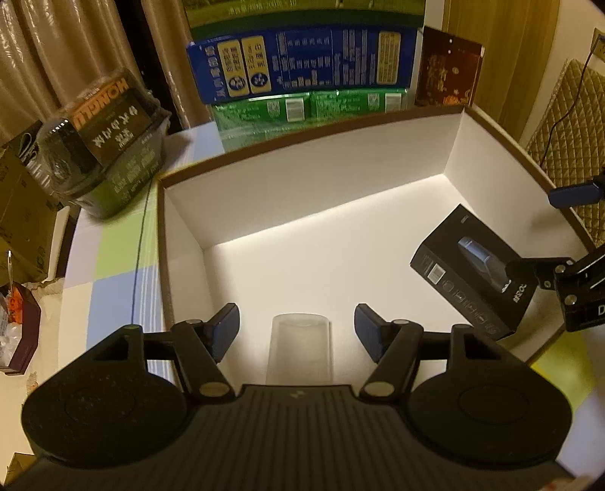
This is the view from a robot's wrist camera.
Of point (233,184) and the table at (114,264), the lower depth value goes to point (233,184).
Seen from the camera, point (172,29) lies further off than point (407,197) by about 48.9 centimetres.
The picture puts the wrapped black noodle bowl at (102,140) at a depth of 27.9 centimetres.
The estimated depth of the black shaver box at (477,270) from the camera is 22.7 centimetres.
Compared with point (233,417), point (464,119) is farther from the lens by 22.2 centimetres.
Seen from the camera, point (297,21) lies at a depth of 24.3 centimetres.
